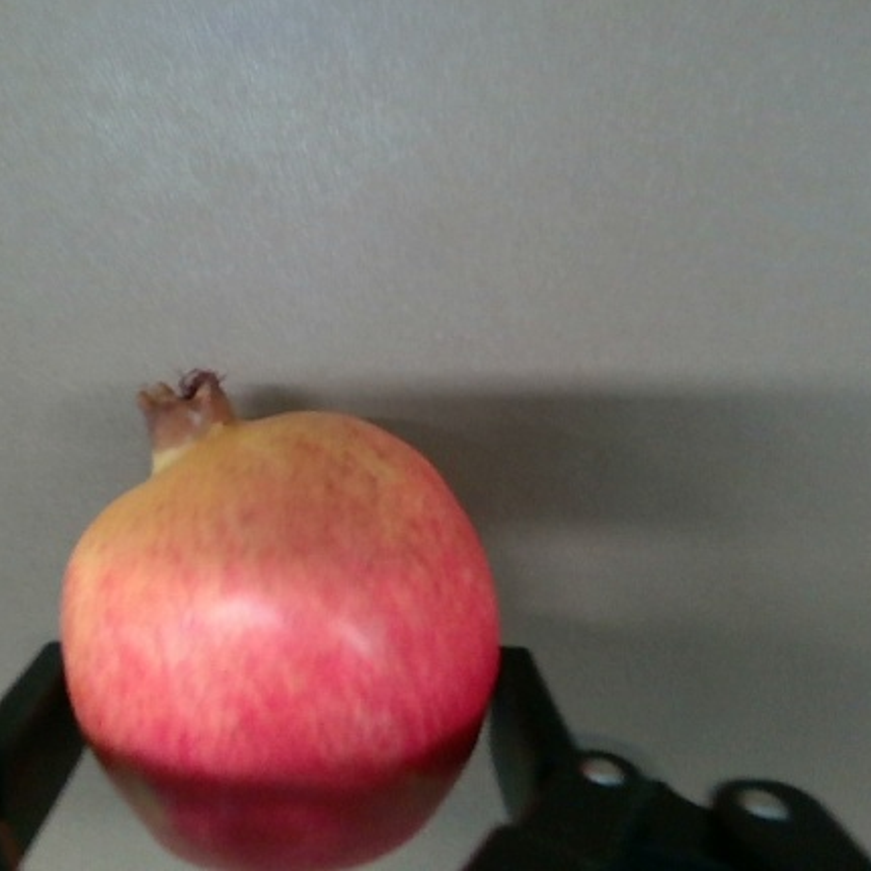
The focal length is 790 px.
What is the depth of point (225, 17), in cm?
16.3
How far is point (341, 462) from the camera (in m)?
0.128
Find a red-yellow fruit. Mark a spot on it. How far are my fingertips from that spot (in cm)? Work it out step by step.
Where the fingertips would meet: at (294, 673), depth ≈ 16.4 cm
Red-yellow fruit: at (280, 608), depth ≈ 11.1 cm
Ahead = object depth - fingertip depth = 11.1 - 16.4 = -5.3 cm
Right of the fingertips ≈ 0.2 cm
Down from the fingertips ≈ -2.8 cm
Total distance = √(ahead² + right² + down²) = √((-5.3)² + 0.2² + (-2.8)²) = 6.0 cm
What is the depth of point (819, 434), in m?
0.164
